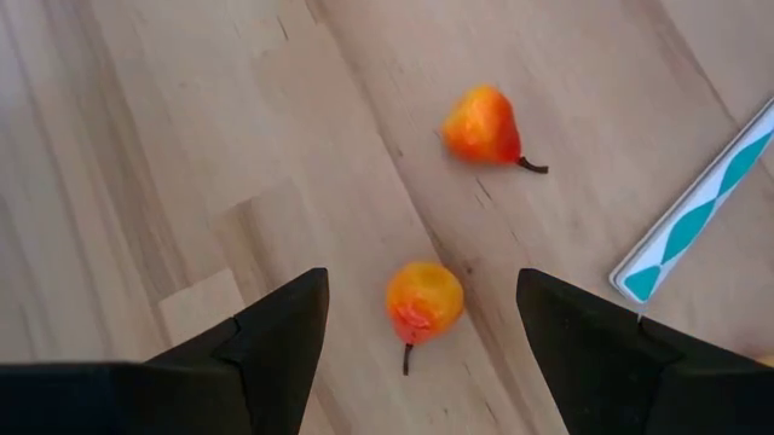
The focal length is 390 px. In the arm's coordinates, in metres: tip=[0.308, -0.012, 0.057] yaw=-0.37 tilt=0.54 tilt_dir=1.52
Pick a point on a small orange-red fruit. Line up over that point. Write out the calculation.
Small orange-red fruit: pixel (422, 301)
Spot straight below the gripper: (437, 288)
Offset right in the picture ≈ -0.005 m
Offset up in the picture ≈ -0.005 m
Picture right, in the arm's axes = (cos(yaw), sin(yaw)) = (cos(-0.37), sin(-0.37)) = (0.932, -0.362)
Picture up, in the arm's axes = (-sin(yaw), cos(yaw)) = (0.362, 0.932)
Move = offset right × picture right + offset up × picture up = -0.005 × (0.932, -0.362) + (-0.005) × (0.362, 0.932) = (-0.006, -0.003) m
New position = tip + move = (0.308, -0.012) + (-0.006, -0.003) = (0.302, -0.015) m
Distance to move = √((-0.006)² + (-0.003)²) = 0.007 m
Already lined up (within 0.02 m)? 0.007 < 0.02, so yes
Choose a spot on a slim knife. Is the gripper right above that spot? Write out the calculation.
Slim knife: pixel (699, 207)
Spot straight below the gripper: (437, 288)
Offset right in the picture ≈ 0.103 m
Offset up in the picture ≈ 0.031 m
Picture right, in the arm's axes = (cos(yaw), sin(yaw)) = (cos(-0.37), sin(-0.37)) = (0.932, -0.362)
Picture up, in the arm's axes = (-sin(yaw), cos(yaw)) = (0.362, 0.932)
Move = offset right × picture right + offset up × picture up = 0.103 × (0.932, -0.362) + 0.031 × (0.362, 0.932) = (0.107, -0.008) m
New position = tip + move = (0.308, -0.012) + (0.107, -0.008) = (0.415, -0.020) m
Distance to move = √(0.107² + (-0.008)²) = 0.107 m
Lined up (within 0.02 m)? 0.107 ≥ 0.02, so no
